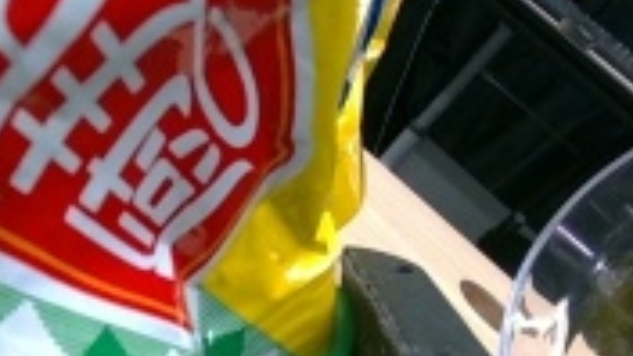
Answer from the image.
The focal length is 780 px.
At what distance from the camera does the spot at <404, 55> appear? [m] The depth is 2.069 m.
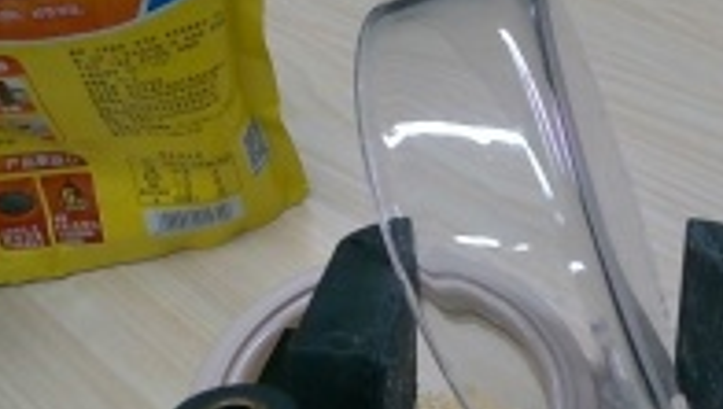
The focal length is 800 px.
At what distance from the camera does the spot at <156, 93> appear? [m] The depth is 0.261 m.
